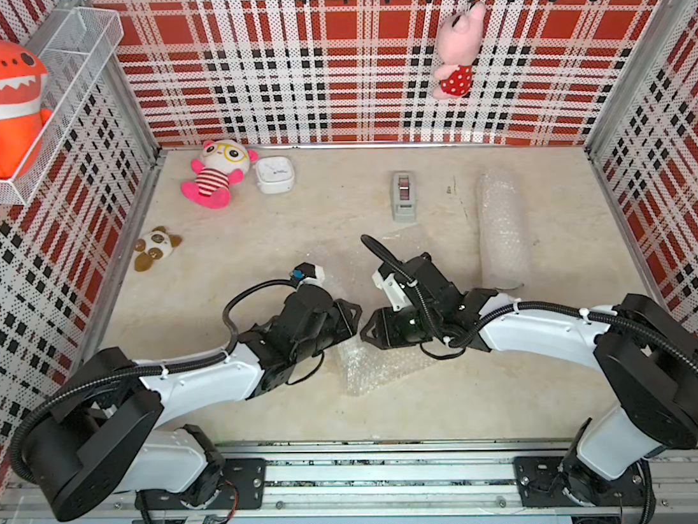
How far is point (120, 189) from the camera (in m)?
1.14
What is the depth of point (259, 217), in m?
1.11
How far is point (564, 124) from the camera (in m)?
1.22
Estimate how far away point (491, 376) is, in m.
0.87
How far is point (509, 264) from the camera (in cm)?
90.8
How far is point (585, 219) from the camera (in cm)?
108.6
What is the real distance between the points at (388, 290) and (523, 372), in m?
0.31
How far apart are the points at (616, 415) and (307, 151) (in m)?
0.94
